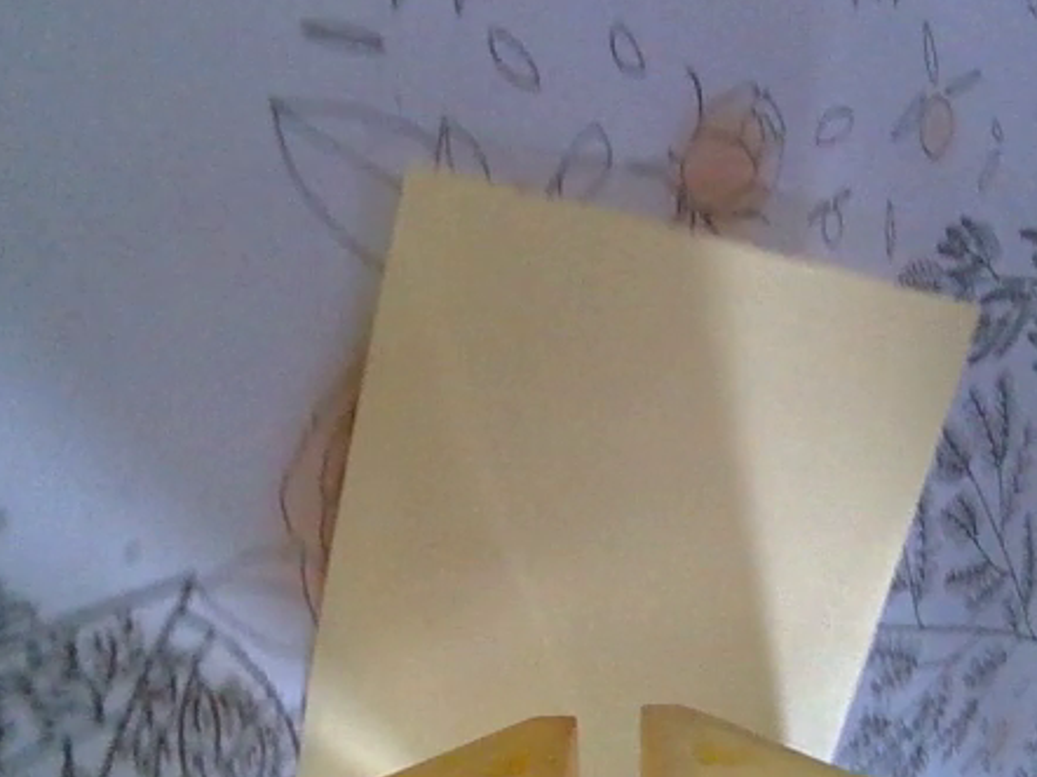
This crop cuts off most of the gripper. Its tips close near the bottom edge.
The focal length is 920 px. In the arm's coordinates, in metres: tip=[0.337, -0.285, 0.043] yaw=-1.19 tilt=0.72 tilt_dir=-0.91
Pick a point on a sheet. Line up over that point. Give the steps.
Sheet: at (634, 465)
Spot straight below the gripper: (476, 656)
Error right in the image ≈ 0.024 m
Error up in the image ≈ 0.020 m
Image right, in the arm's axes = (cos(yaw), sin(yaw)) = (cos(-1.19), sin(-1.19)) = (0.372, -0.928)
Image up, in the arm's axes = (-sin(yaw), cos(yaw)) = (0.928, 0.372)
Move = error right × image right + error up × image up = 0.024 × (0.372, -0.928) + 0.020 × (0.928, 0.372) = (0.027, -0.015) m
New position = tip + move = (0.337, -0.285) + (0.027, -0.015) = (0.364, -0.300) m
Length of the move = √(0.027² + (-0.015)²) = 0.031 m
Lined up already (within 0.02 m)? 0.031 ≥ 0.02, so no
